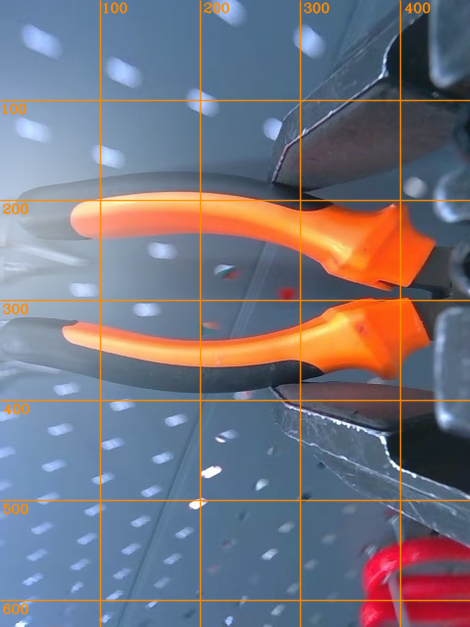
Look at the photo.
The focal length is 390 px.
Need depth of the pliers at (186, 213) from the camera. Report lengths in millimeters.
About 89 millimeters.
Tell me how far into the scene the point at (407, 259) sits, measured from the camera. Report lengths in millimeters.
About 87 millimeters.
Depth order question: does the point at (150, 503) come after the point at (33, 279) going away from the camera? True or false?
True.
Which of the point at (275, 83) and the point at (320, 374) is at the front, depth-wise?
The point at (320, 374).
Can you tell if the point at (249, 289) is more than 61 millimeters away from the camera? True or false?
True.
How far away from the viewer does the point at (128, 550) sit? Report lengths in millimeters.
About 199 millimeters.
